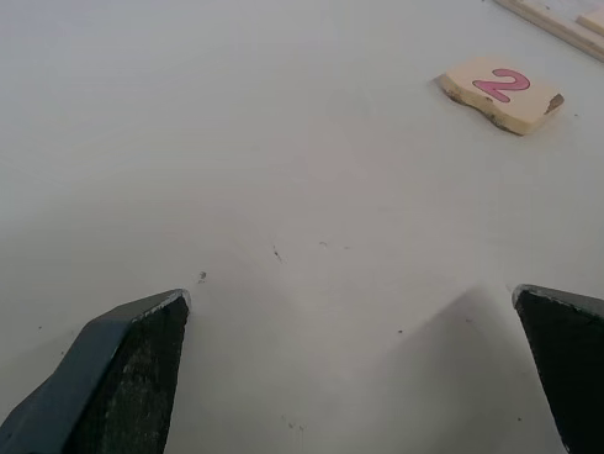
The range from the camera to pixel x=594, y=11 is 216 millimeters.
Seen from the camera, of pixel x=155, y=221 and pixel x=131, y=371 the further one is pixel x=155, y=221.
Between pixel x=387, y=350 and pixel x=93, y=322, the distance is 62 millimeters.
